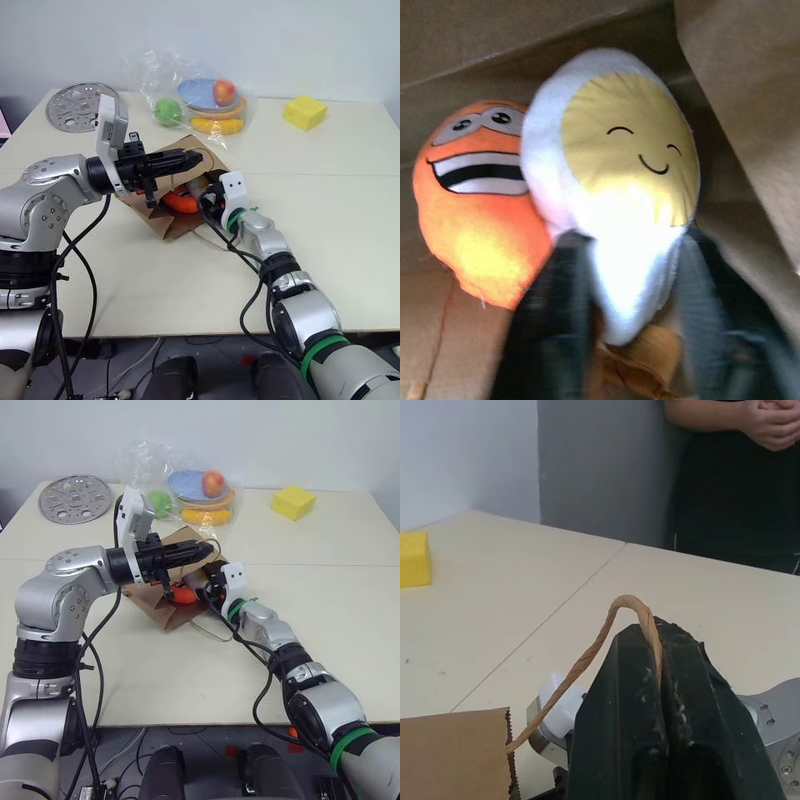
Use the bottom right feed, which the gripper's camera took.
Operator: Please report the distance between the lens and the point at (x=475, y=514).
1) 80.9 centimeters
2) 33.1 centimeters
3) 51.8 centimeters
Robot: 1) 80.9 centimeters
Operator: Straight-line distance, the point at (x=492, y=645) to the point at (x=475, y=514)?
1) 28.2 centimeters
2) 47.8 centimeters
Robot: 2) 47.8 centimeters
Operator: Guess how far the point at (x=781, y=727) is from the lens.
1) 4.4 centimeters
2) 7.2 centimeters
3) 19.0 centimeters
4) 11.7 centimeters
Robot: 3) 19.0 centimeters
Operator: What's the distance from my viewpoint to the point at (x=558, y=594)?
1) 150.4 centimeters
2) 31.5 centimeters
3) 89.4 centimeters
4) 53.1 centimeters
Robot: 4) 53.1 centimeters
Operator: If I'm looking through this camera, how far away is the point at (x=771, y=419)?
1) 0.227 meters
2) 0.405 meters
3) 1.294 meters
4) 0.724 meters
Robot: 4) 0.724 meters
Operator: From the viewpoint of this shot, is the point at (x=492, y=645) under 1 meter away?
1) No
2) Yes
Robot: 2) Yes
